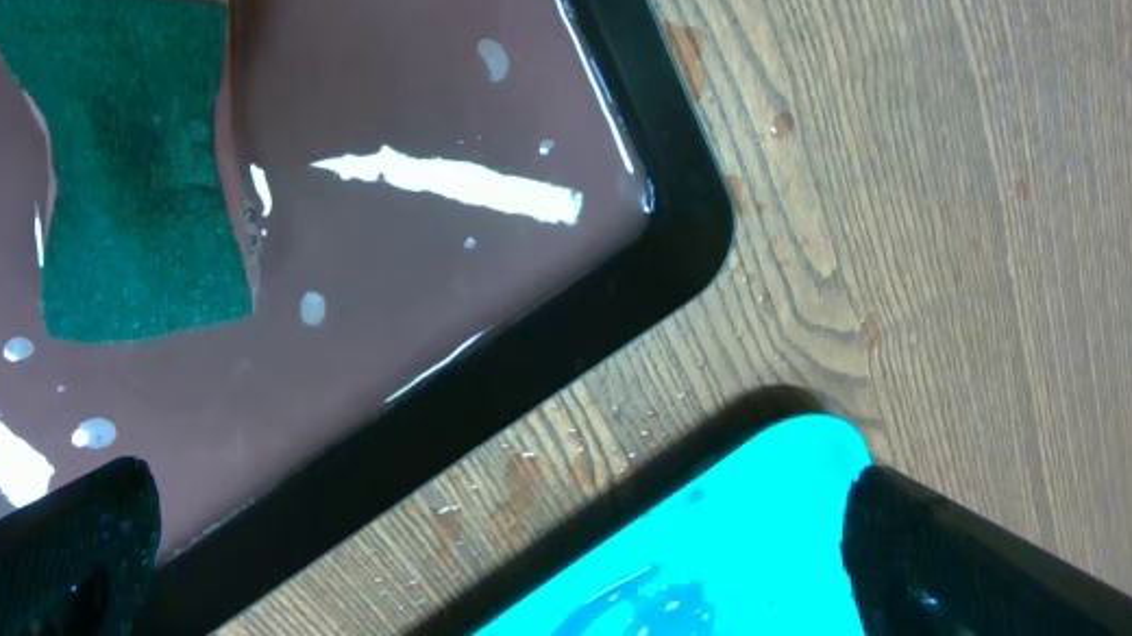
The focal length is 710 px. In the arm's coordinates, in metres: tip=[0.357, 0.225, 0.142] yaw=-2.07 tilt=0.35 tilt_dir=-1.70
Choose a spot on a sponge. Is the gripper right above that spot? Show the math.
Sponge: at (114, 46)
Going straight down, the gripper lands at: (351, 211)
Error right in the picture ≈ -0.056 m
Error up in the picture ≈ 0.053 m
Picture right, in the arm's axes = (cos(yaw), sin(yaw)) = (cos(-2.07), sin(-2.07)) = (-0.479, -0.878)
Picture up, in the arm's axes = (-sin(yaw), cos(yaw)) = (0.878, -0.479)
Move = error right × picture right + error up × picture up = -0.056 × (-0.479, -0.878) + 0.053 × (0.878, -0.479) = (0.073, 0.024) m
Target = tip + move = (0.357, 0.225) + (0.073, 0.024) = (0.430, 0.249) m
Distance to move = √(0.073² + 0.024²) = 0.077 m
Lined up (within 0.02 m)? 0.077 ≥ 0.02, so no
